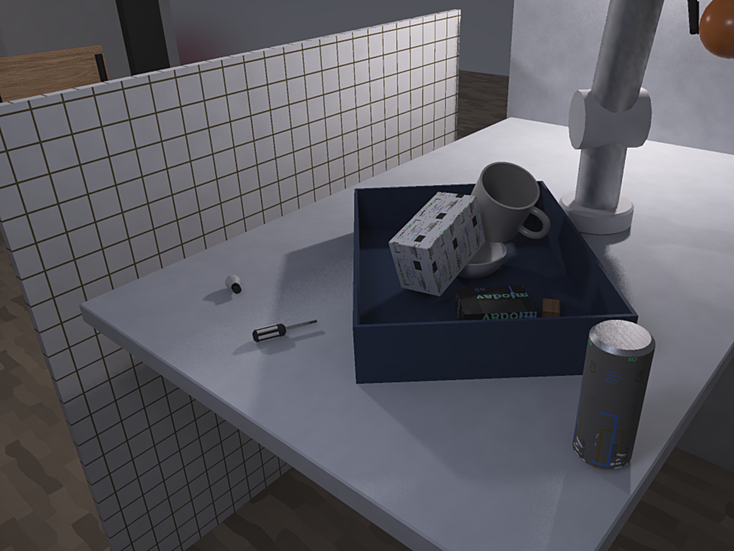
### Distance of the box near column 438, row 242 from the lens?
Around 79cm.

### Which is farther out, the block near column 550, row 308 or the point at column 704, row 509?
The point at column 704, row 509.

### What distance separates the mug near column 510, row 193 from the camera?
Around 94cm.

